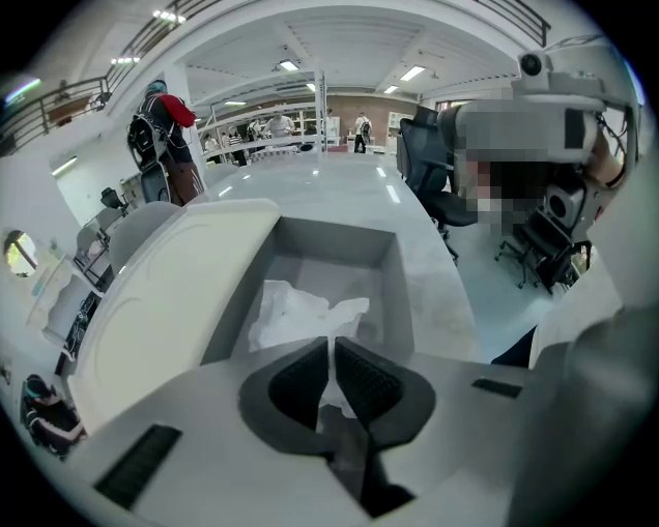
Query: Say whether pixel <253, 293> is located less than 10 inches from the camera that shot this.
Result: Yep
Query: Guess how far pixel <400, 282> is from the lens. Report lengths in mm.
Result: Looks like 124 millimetres.
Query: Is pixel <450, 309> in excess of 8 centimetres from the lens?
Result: Yep
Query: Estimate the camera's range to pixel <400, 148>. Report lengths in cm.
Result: Estimated at 123.0 centimetres.
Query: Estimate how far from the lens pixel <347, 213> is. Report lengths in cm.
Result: 29.3 centimetres or so.
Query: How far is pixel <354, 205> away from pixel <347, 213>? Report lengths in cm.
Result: Just about 4.0 centimetres.
